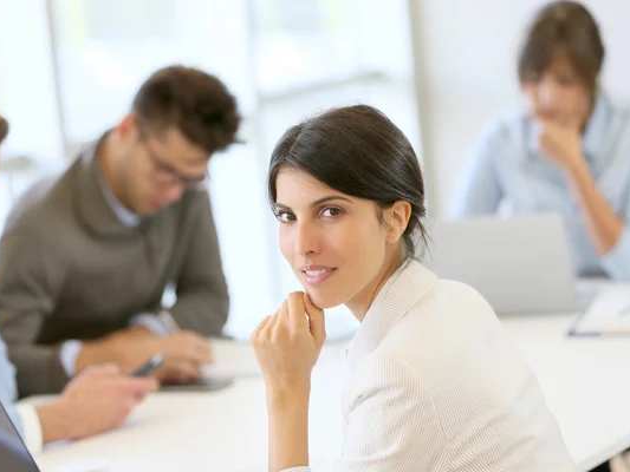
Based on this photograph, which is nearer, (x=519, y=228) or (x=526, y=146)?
(x=519, y=228)

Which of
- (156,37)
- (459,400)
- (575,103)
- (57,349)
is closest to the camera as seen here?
(459,400)

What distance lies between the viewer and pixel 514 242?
15.0ft

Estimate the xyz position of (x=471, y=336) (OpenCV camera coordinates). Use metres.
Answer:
(0.21, 0.13, 2.52)

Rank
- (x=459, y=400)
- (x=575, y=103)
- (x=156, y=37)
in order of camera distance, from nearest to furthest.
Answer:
(x=459, y=400)
(x=575, y=103)
(x=156, y=37)

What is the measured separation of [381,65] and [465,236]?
15.8 ft

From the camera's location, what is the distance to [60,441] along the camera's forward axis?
3577 millimetres

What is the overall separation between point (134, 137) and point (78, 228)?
0.26 metres

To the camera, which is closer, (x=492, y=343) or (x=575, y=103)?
(x=492, y=343)

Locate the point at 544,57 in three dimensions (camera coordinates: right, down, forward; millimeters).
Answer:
(633, -494, 5260)

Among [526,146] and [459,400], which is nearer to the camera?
[459,400]

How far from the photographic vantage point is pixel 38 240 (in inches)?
172

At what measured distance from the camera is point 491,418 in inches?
95.3

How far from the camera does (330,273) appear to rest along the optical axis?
100 inches

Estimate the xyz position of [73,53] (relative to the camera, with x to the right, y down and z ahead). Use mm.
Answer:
(-792, -600, 6266)

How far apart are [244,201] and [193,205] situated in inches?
114

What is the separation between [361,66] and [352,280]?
22.5 feet

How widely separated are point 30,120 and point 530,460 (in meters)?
3.78

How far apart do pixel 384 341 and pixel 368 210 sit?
0.17m

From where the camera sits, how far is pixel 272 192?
2.64 metres

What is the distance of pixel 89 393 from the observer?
369cm

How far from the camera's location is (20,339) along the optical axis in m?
4.28

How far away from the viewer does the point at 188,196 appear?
4.98 m
